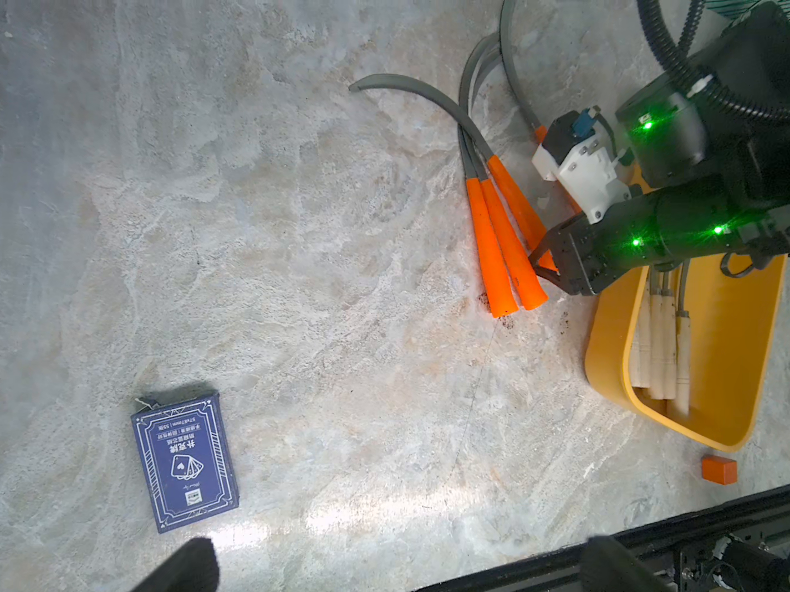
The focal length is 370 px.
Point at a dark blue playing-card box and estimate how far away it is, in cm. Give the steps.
Location: (181, 437)
Opposite edges: (174, 405), (197, 520)
Size in pixels = √((197 − 174)² + (520 − 405)²) = 117 px
Actual size ≈ 8.9 cm
Depth = focal length × actual size ÷ size in pixels = 370 × 8.9 ÷ 117 = 28.1 cm
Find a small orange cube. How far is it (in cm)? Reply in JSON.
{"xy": [717, 467], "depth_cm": 53.5}
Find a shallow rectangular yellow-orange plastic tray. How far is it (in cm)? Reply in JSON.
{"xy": [732, 308], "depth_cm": 53.6}
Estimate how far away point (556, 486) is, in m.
0.456
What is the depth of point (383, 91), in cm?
37.9
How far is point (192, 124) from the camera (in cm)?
31.7
